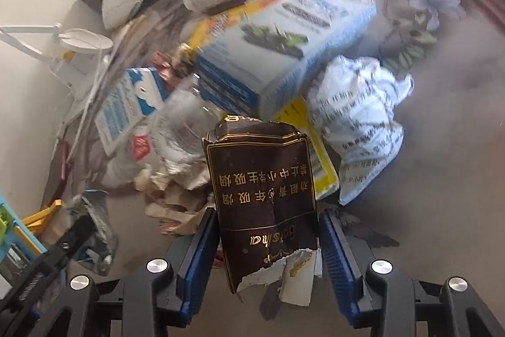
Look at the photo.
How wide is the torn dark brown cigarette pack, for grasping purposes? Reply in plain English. The torn dark brown cigarette pack is roughly 4.3 cm across.
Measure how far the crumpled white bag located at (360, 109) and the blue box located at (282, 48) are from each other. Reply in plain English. The 3D distance between the crumpled white bag and the blue box comes to 5.3 cm.
